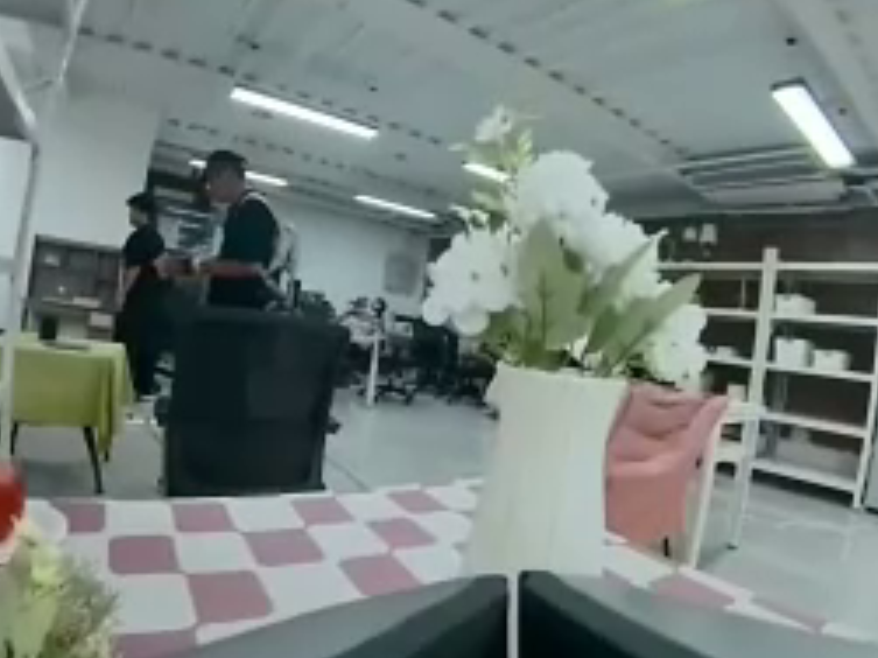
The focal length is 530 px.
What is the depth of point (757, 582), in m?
2.280
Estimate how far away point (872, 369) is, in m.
3.834
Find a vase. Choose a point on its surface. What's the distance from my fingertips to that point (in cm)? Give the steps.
Where the fingertips would meet: at (545, 564), depth ~ 11.0 cm
Vase: at (536, 519), depth ~ 28.8 cm
Ahead = object depth - fingertip depth = 28.8 - 11.0 = 17.8 cm
Right of the fingertips ~ 0.8 cm
Down from the fingertips ~ 5.9 cm
Total distance = sqrt(ahead**2 + right**2 + down**2) = sqrt(17.8**2 + 0.8**2 + 5.9**2) = 18.8 cm
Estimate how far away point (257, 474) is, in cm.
144.9
